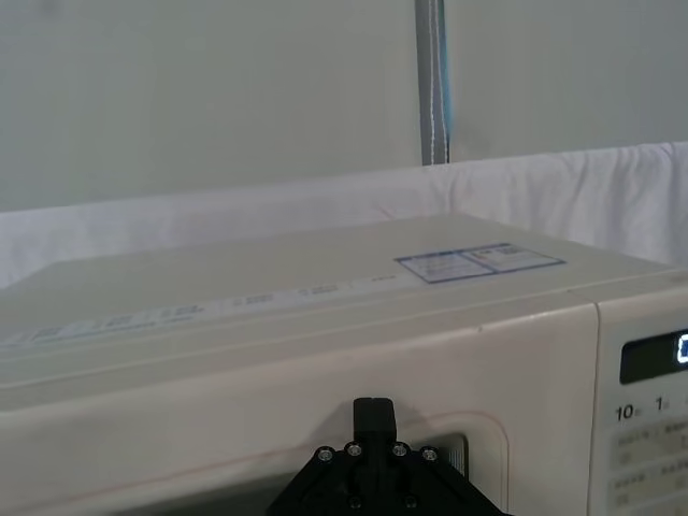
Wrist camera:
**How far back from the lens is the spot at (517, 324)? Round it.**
19cm.

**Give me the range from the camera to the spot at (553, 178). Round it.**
57cm.

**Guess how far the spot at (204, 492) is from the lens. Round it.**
17cm.

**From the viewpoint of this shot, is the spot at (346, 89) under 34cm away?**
Nope.

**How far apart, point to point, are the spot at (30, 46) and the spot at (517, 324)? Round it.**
76cm.

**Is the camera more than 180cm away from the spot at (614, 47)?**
Nope.

